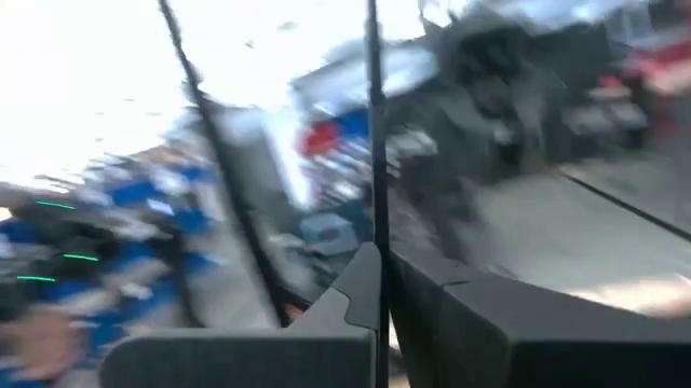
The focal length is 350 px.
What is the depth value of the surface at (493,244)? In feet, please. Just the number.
10.2

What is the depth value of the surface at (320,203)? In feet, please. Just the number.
8.7

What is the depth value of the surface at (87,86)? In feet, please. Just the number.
9.7

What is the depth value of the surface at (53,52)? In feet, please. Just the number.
9.2

